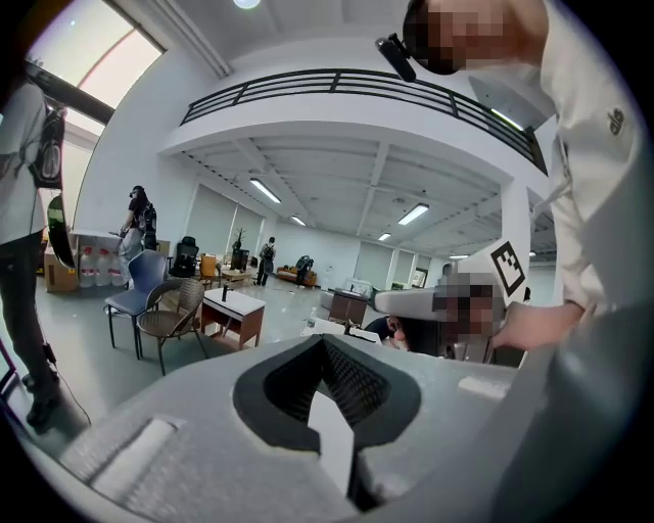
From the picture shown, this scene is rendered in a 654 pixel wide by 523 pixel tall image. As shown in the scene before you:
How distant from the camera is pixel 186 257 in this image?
3018 millimetres

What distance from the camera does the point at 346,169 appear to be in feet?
7.661

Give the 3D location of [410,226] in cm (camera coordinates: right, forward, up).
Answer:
(255.1, 413.4, 97.5)

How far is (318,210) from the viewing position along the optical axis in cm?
474.2

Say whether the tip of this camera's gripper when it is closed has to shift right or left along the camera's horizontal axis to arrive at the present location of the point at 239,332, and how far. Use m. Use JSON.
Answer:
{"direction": "left", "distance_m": 0.917}

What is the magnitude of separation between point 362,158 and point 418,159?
78.4cm

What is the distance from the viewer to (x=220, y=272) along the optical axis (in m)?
3.580

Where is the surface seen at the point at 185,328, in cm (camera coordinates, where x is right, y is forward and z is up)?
(-102.9, 86.9, -51.8)

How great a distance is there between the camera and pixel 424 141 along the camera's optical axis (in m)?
1.099

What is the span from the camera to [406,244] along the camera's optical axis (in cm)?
463.3

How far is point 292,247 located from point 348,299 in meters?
2.669

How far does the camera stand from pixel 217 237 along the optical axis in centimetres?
421.8

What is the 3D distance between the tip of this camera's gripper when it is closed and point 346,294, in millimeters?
3487

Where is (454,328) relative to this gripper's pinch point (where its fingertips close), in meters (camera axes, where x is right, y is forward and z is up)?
(0.134, 0.020, -0.022)

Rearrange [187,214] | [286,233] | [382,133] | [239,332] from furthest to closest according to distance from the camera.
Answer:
[286,233], [187,214], [239,332], [382,133]

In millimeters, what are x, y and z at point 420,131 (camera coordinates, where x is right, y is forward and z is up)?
(908, 1053, 1201)

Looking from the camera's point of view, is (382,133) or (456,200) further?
(456,200)

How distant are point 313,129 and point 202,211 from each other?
12.513 feet

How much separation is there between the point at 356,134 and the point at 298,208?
11.915 ft

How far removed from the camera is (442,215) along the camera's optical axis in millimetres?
2857

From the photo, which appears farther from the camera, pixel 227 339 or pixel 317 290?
pixel 317 290

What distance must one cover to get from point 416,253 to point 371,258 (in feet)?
4.903

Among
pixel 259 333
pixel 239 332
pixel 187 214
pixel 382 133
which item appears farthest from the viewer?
pixel 187 214

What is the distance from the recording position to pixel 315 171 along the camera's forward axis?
2.624m

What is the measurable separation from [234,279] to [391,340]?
4.236 m

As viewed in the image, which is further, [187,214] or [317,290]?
[317,290]

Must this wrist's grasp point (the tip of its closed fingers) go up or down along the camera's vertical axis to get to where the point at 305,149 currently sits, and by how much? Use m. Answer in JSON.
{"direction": "up", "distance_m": 1.725}
